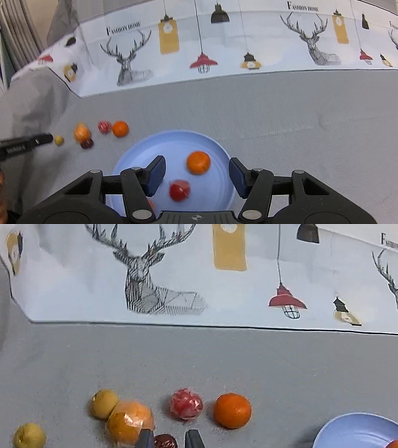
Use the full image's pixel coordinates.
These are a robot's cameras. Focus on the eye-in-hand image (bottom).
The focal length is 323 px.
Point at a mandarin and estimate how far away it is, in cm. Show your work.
Location: (232, 410)
Edges: (212, 411), (251, 411)
Apparent size = 251 - 212 = 39 px
Physical size ≈ 3.9 cm
Depth = focal length * physical size / apparent size = 323 * 3.9 / 39 = 32.3 cm
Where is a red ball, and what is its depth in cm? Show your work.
Location: (186, 404)
Edges: (170, 399), (201, 411)
Apparent size = sqrt((201 - 170)^2 + (411 - 399)^2) = 33 px
Physical size ≈ 3.2 cm
Depth = focal length * physical size / apparent size = 323 * 3.2 / 33 = 31.3 cm
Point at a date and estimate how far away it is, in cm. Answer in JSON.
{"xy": [165, 446], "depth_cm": 26.6}
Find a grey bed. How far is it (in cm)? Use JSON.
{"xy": [267, 364], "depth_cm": 41.1}
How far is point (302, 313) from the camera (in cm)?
52.7
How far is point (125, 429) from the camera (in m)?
0.261
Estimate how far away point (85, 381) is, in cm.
33.2
